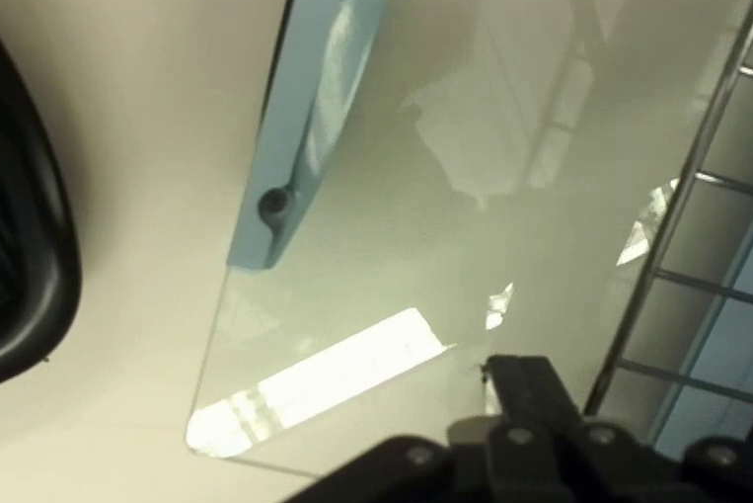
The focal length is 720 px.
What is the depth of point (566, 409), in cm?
14.0
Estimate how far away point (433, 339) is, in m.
0.242
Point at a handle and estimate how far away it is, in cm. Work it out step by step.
Location: (337, 5)
Opposite edges: (268, 98), (345, 118)
Size in pixels = √((345 − 268)² + (118 − 98)²) = 80 px
Real size ≈ 1.9 cm
Distance from the camera = focal length × real size / size in pixels = 720 × 1.9 / 80 = 17.1 cm
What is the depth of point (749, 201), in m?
0.236
